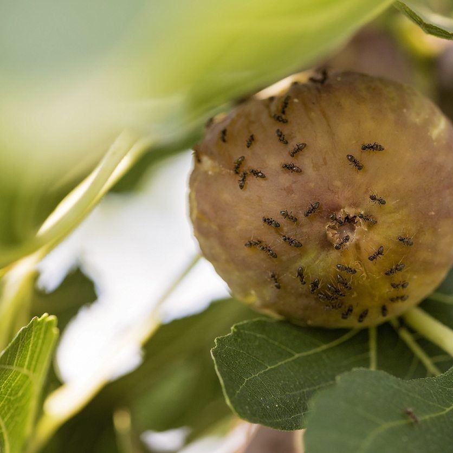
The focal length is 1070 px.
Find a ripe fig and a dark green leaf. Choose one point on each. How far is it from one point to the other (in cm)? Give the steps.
Ripe fig: pixel (332, 200), depth ≈ 18.0 cm
Dark green leaf: pixel (297, 366), depth ≈ 19.6 cm
Offset across the image ≈ 3.1 cm
Depth offset = 19.6 - 18.0 = 1.6 cm
Straight-line distance = sqrt(offset across the image^2 + depth offset^2) = sqrt(3.1^2 + 1.6^2) = 3.5 cm
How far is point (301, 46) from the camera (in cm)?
14.6
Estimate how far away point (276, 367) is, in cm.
19.4
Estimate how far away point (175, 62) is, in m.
0.134
